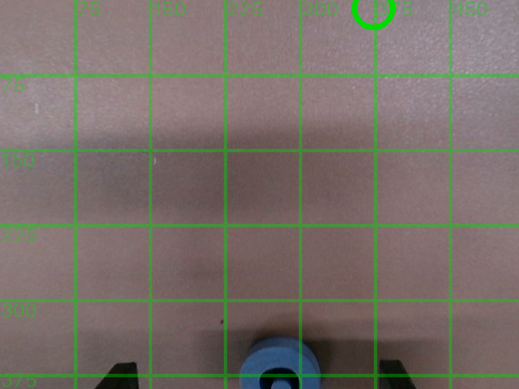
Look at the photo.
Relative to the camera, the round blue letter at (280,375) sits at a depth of 15.8 centimetres.
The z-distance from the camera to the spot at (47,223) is 16.9 centimetres.
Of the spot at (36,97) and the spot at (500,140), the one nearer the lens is the spot at (500,140).
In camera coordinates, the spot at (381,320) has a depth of 15.2 centimetres.
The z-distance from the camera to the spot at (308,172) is 14.7 centimetres.
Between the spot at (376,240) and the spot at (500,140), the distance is 5.3 centimetres.
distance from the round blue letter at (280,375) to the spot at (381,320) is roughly 4.4 centimetres
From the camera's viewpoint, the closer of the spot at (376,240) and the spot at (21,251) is the spot at (376,240).
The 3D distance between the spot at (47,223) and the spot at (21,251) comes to 1.8 centimetres.
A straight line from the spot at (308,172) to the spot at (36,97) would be 10.3 centimetres long.
